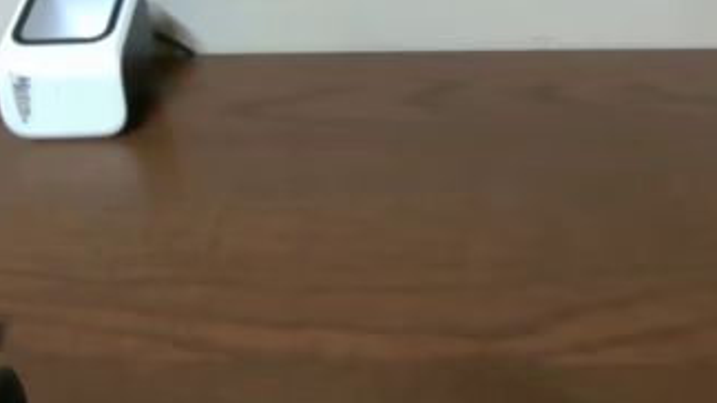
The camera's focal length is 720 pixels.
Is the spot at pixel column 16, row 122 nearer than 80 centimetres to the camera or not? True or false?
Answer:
True.
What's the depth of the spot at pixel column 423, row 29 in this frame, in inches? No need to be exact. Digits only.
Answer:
23
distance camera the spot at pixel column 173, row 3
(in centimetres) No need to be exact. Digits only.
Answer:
59
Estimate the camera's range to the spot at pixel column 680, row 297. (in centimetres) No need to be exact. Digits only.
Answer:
34
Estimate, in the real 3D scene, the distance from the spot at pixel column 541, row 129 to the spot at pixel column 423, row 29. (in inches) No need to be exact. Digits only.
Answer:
6
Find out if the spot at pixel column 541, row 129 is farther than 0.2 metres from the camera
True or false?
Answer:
True.
